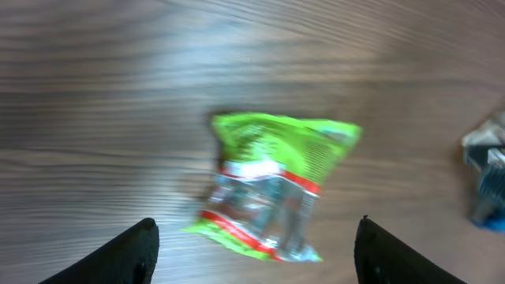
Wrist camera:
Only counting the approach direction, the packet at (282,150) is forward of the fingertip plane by 0.13 m.
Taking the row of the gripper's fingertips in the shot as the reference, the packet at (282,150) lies above it.
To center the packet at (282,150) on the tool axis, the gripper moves 0.03 m to the right and 0.03 m down.
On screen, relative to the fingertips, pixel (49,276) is lower.
